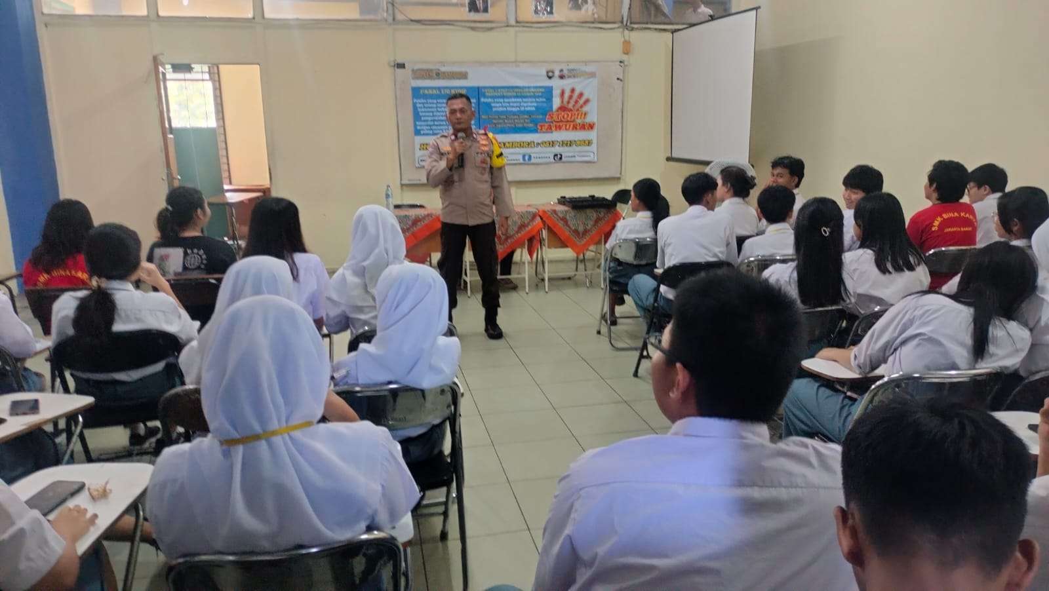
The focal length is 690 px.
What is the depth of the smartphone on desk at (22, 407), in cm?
198.4
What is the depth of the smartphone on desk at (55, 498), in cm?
149.7
